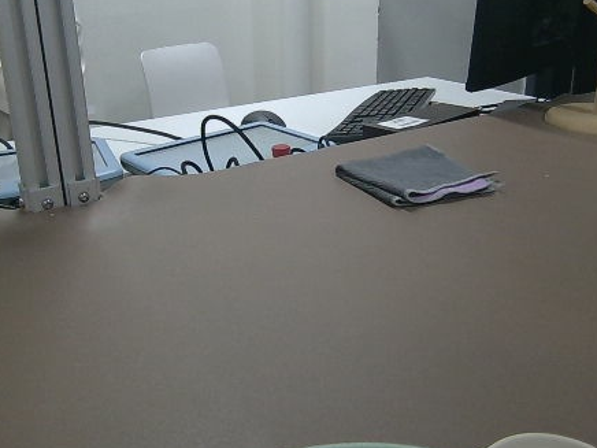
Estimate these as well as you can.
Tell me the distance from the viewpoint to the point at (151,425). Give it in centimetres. 32.1
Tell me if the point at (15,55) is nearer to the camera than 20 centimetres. No.
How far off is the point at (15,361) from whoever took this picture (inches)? 14.7
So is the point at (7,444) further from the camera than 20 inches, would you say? No.
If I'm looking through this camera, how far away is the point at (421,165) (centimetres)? 67.5
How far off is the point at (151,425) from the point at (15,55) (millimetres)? 357
